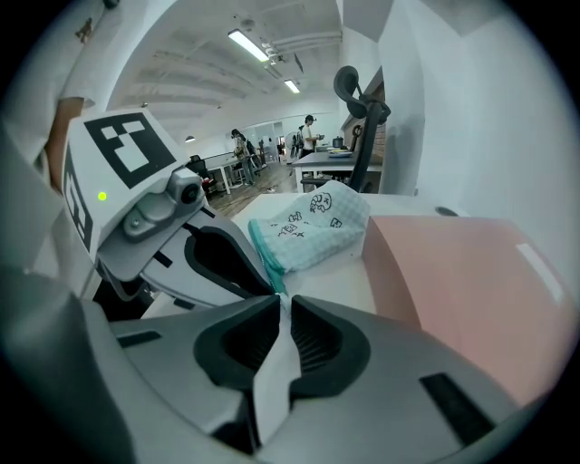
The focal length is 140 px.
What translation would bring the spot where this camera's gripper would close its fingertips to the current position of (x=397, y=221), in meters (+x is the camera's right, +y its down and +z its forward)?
(0.121, -0.061, 0.013)

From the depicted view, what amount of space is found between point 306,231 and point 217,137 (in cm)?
643.3

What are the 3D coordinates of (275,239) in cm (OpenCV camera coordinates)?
(-1.7, 1.5, 18.6)

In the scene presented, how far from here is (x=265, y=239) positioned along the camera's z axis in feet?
0.619

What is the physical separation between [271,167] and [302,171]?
15.636ft

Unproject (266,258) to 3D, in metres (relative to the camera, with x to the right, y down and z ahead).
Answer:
(-0.025, 0.035, 0.157)

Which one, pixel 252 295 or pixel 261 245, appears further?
pixel 261 245

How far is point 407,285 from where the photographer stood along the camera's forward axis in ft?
0.218

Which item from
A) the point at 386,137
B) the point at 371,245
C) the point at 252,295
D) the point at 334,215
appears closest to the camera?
the point at 252,295

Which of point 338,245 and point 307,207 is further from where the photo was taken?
point 307,207

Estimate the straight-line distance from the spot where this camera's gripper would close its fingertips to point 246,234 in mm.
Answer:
162

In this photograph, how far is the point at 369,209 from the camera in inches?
6.97

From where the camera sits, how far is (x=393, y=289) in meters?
0.082

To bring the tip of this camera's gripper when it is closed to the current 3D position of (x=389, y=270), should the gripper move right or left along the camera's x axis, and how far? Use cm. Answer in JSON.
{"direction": "right", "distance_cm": 8.8}

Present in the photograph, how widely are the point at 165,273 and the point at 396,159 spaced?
766mm

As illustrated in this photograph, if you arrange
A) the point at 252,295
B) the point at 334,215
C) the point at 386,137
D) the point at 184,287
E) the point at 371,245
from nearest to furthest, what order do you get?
the point at 184,287 → the point at 252,295 → the point at 371,245 → the point at 334,215 → the point at 386,137

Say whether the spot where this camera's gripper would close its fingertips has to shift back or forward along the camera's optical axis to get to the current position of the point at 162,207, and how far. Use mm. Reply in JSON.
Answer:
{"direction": "back", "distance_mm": 30}

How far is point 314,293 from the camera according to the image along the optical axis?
13.5cm

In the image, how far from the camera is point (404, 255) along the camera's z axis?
0.085m

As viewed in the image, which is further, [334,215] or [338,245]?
[334,215]

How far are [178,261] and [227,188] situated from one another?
387.4 centimetres

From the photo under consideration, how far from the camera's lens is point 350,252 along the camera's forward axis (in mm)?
175

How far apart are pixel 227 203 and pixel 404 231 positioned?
319.7 cm

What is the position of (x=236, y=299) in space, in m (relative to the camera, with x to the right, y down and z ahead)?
(-0.039, 0.053, 0.093)

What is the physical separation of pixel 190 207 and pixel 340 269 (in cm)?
17.0

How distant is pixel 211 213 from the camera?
0.419 ft

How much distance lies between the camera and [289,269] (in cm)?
15.2
